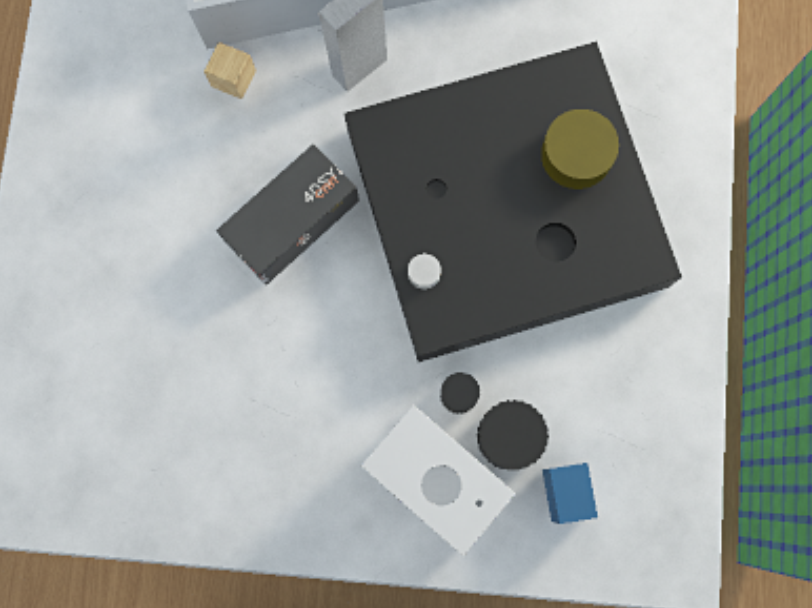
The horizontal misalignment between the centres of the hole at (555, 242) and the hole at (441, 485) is 20cm.
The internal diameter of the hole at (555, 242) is 3cm.
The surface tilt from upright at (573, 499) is 90 degrees.
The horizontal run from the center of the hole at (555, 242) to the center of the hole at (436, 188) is 10cm.
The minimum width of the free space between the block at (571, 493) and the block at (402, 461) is 3cm.
